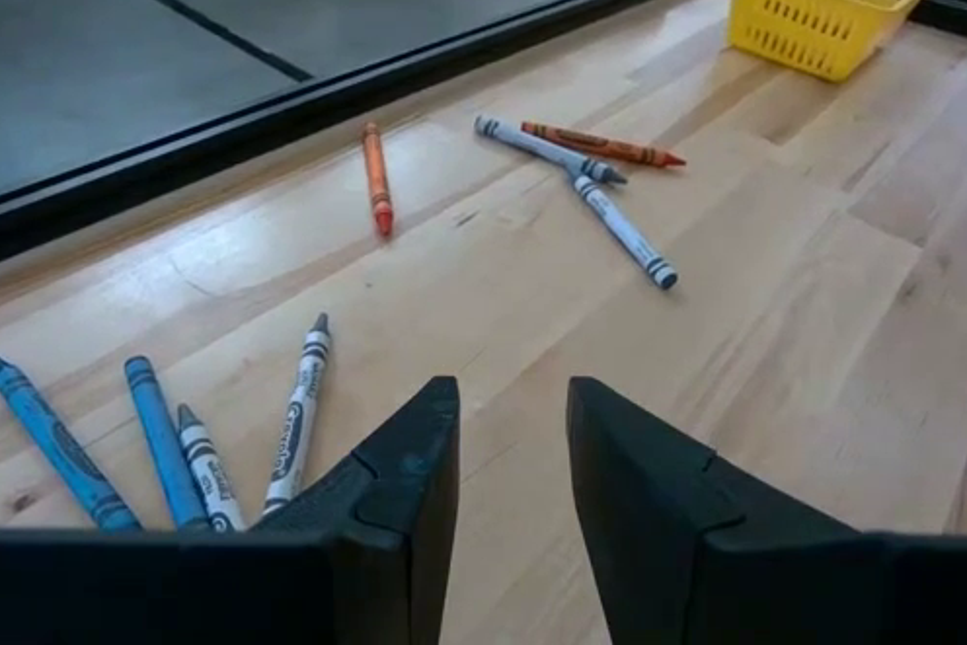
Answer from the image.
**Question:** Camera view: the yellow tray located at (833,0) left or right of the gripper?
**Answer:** right

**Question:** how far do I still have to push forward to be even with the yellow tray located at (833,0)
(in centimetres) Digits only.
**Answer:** 36.4

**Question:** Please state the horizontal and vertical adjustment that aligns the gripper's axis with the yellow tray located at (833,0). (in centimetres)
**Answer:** right by 23.6 / up by 10.0

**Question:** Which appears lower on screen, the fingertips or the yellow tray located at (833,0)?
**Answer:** the fingertips

